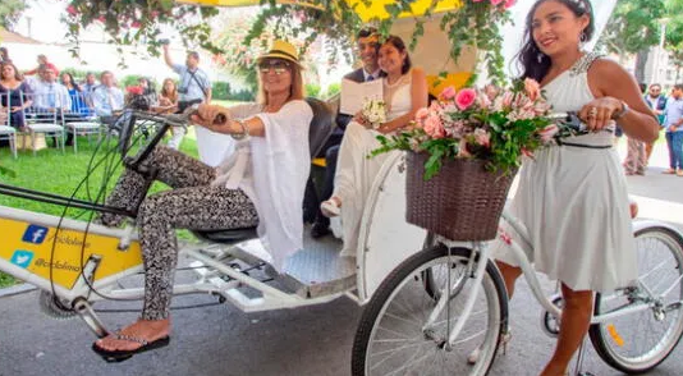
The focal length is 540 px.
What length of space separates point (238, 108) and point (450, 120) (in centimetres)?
172

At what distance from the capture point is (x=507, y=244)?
2535 mm

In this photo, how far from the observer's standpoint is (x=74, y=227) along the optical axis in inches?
95.9

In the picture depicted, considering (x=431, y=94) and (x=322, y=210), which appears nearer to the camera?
(x=322, y=210)

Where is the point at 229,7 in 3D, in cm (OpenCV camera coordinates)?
(-83, -133, 398)

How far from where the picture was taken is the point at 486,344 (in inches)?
99.4

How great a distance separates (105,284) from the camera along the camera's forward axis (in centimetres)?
252

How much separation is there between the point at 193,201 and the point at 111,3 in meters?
0.97

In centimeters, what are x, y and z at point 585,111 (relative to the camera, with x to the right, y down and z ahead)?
(88, -28, 198)

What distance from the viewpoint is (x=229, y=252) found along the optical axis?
320cm

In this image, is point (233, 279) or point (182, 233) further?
point (182, 233)

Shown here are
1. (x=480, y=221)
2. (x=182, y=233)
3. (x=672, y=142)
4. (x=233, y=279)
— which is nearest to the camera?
(x=480, y=221)

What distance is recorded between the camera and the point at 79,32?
9.07ft

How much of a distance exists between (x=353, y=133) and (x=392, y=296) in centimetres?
151

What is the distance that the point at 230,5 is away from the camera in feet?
13.0

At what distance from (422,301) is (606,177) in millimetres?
1554

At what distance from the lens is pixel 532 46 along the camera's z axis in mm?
2539

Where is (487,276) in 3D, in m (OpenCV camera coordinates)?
(0.65, 0.39, 2.39)

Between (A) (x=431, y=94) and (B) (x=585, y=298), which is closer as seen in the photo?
(B) (x=585, y=298)

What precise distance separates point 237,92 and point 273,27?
7616mm

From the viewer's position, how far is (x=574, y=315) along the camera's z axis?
2.51m

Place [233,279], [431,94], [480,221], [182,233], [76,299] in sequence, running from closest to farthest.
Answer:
[480,221]
[76,299]
[233,279]
[431,94]
[182,233]

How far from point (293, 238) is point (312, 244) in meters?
0.73
